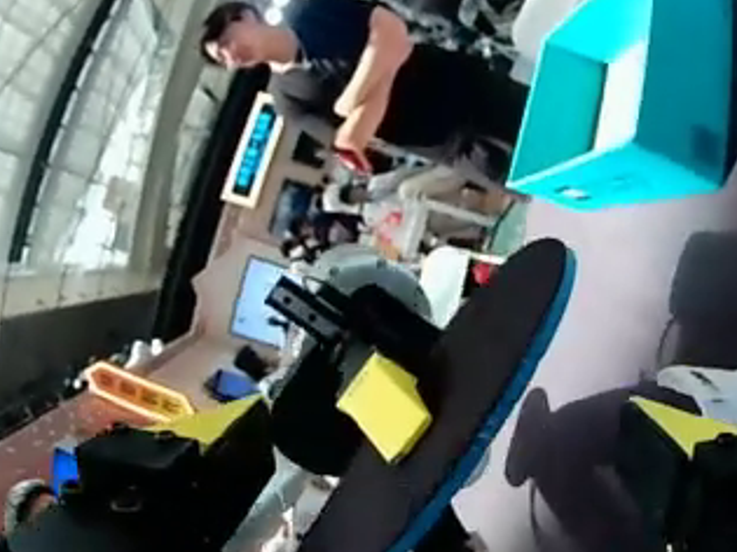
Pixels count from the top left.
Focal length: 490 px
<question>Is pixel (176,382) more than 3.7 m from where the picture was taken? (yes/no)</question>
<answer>yes</answer>
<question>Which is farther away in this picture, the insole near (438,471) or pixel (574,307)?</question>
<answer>pixel (574,307)</answer>
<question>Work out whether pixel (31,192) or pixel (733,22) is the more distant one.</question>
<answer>pixel (31,192)</answer>
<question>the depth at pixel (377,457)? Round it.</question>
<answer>0.19 m</answer>
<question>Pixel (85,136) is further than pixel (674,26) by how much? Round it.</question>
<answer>4.87 m</answer>
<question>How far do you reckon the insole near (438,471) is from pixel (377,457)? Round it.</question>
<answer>0.06 m</answer>
